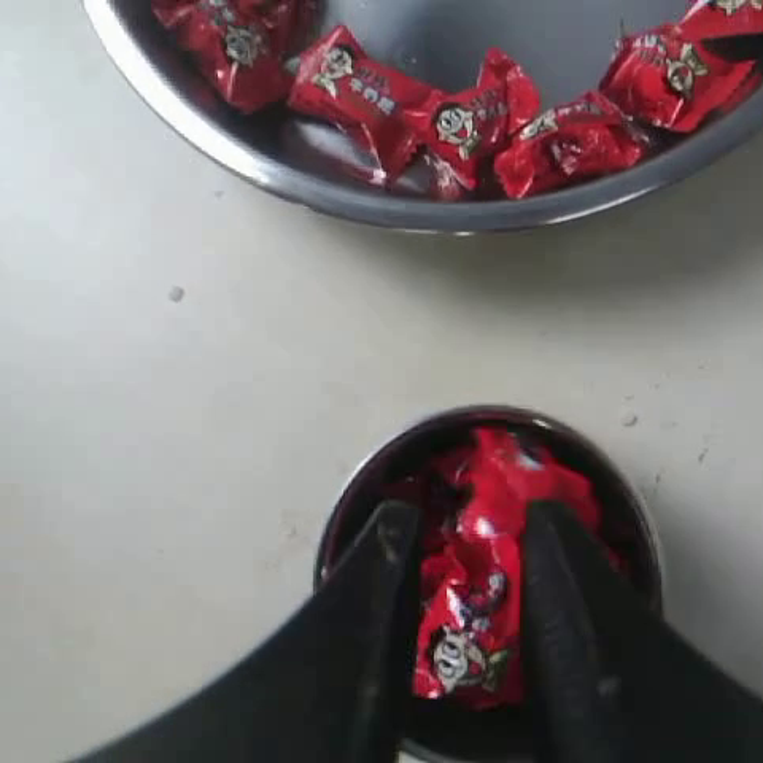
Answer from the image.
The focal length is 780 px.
<question>How far left/right, up/down and in/out from the fingertips is the red candy at (582, 139)?</question>
<answer>right by 0.030 metres, up by 0.050 metres, forward by 0.121 metres</answer>
<question>How far left/right, up/down and in/out from the fingertips is the bowl at (420, 35)?</question>
<answer>left by 0.016 metres, up by 0.077 metres, forward by 0.163 metres</answer>
